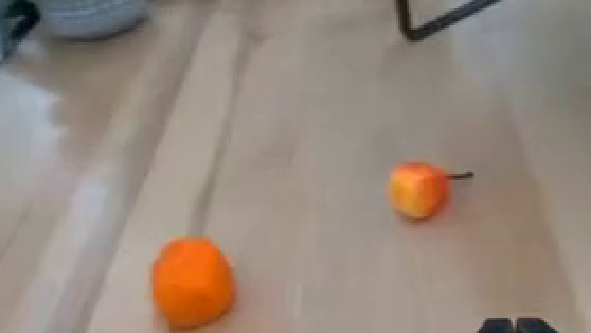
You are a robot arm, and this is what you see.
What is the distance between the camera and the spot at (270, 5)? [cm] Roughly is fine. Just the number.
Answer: 66
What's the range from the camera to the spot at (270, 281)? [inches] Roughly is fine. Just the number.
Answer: 14
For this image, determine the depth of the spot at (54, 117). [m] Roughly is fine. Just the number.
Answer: 0.57
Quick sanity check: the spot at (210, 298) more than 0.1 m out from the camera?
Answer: yes
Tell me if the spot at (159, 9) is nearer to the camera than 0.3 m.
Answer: no
